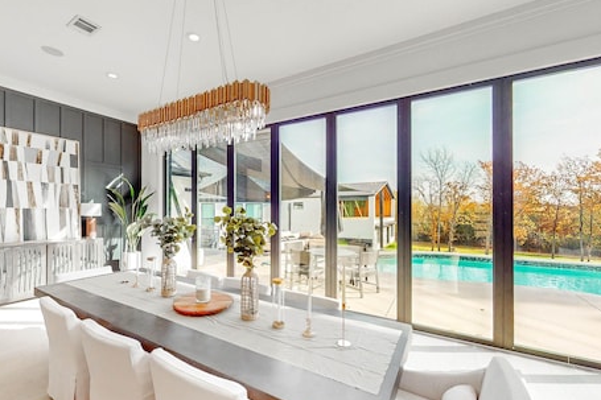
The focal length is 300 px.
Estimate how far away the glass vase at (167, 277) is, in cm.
230.9
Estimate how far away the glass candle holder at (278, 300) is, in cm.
170.7
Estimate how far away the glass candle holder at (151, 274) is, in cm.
254.5
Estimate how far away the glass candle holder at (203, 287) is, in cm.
201.2
